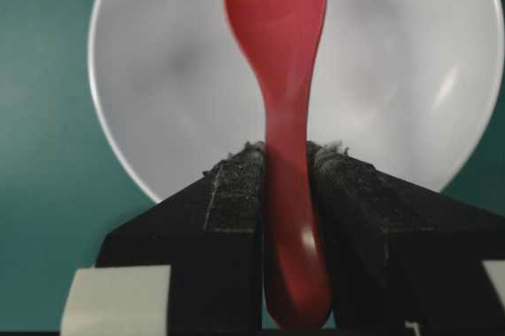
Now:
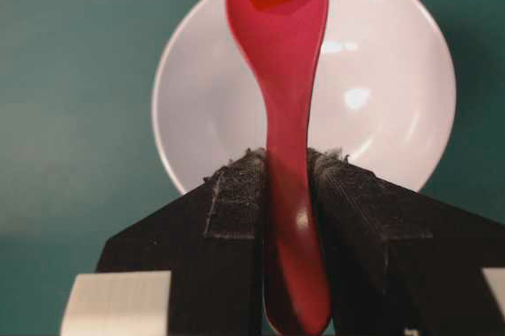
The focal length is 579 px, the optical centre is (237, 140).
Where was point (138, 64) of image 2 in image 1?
out of view
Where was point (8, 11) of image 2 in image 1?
out of view
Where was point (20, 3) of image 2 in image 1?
out of view
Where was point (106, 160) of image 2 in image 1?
[31, 98]
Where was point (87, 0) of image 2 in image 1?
out of view
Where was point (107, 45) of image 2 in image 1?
out of view
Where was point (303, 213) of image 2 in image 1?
moved
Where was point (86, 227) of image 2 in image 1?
[5, 181]
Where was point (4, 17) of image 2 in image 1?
out of view
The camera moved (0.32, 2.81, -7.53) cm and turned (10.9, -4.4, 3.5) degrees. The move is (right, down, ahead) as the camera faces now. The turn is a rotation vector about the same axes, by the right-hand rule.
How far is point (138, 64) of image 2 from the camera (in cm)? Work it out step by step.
In image 1: out of view, so can't triangulate
Depth by eye ≈ 38.9 cm
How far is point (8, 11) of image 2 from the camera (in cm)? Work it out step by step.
In image 1: out of view, so can't triangulate
Depth by eye ≈ 42.7 cm
